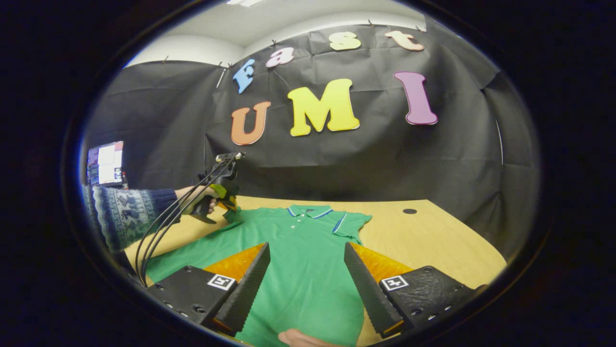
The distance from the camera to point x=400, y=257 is 238 mm.
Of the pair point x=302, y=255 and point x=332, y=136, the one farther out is point x=332, y=136.
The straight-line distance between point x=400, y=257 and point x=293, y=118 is 787 mm.
